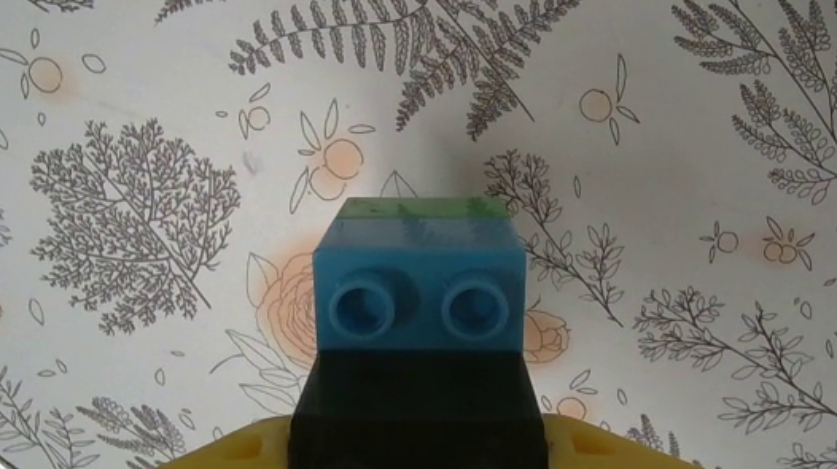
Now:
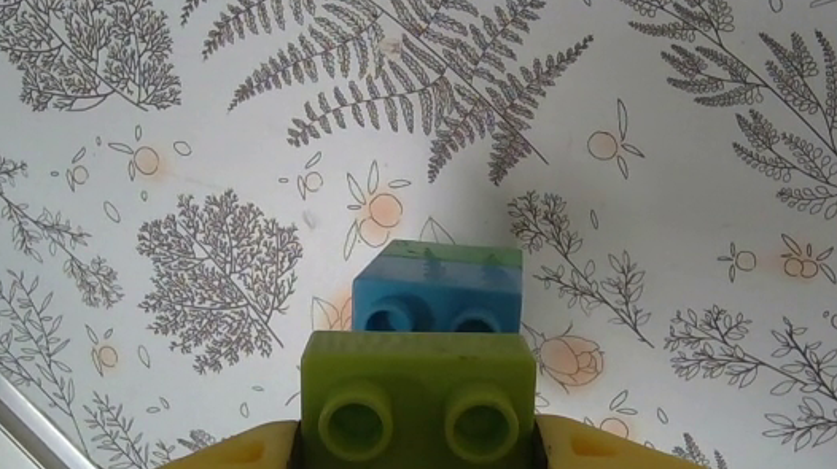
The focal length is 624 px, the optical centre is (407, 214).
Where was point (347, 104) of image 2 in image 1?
[306, 28]
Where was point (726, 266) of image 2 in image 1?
[707, 246]
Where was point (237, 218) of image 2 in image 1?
[162, 155]
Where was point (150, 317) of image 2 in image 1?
[45, 266]
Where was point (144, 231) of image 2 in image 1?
[39, 162]
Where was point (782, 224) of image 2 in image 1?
[768, 207]
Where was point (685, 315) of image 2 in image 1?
[658, 295]
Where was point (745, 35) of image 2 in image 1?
out of view
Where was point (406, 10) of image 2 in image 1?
out of view
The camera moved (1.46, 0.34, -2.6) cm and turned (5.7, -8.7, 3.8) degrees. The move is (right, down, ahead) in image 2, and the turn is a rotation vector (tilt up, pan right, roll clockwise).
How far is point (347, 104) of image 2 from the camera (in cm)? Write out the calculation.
In image 1: (306, 28)
Lens distortion: small
With the camera's turn undone = (306, 28) rotated by (-5.7, 8.7, -3.8) degrees = (393, 100)
Parallax in x = 393 - 347 = 46 px
Pixels from centre = 393 - 407 = -14 px
Depth = (focal length * move right - pixels from centre * move ahead) / parallax = (624 * 1.46 - (-14) * (-2.6)) / 46 = (911.04 - 36.4) / 46 = 874.64 / 46 = 19.0 cm
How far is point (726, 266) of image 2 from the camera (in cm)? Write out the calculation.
In image 1: (707, 246)
Lens distortion: small
With the camera's turn undone = (707, 246) rotated by (-5.7, 8.7, -3.8) degrees = (841, 289)
Parallax in x = 841 - 726 = 115 px
Pixels from centre = 841 - 407 = 434 px
Depth = (focal length * move right - pixels from centre * move ahead) / parallax = (624 * 1.46 - 434 * (-2.6)) / 115 = (911.04 - (-1128.4)) / 115 = 2039.44 / 115 = 17.7 cm
